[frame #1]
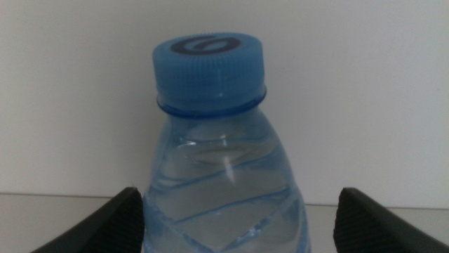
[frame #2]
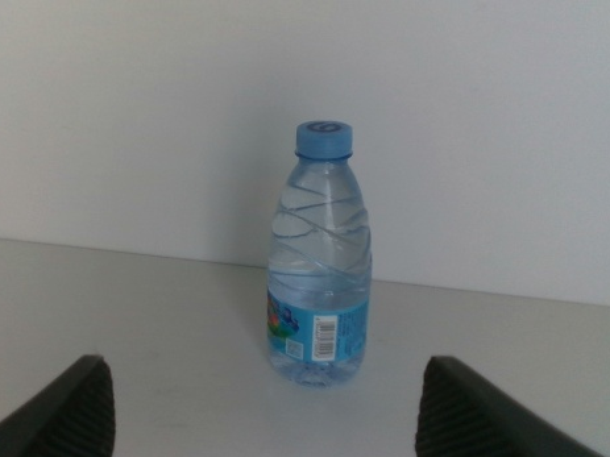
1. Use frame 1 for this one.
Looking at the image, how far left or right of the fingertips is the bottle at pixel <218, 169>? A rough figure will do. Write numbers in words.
Left by one centimetre.
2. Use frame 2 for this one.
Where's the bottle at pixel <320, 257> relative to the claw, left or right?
Right.
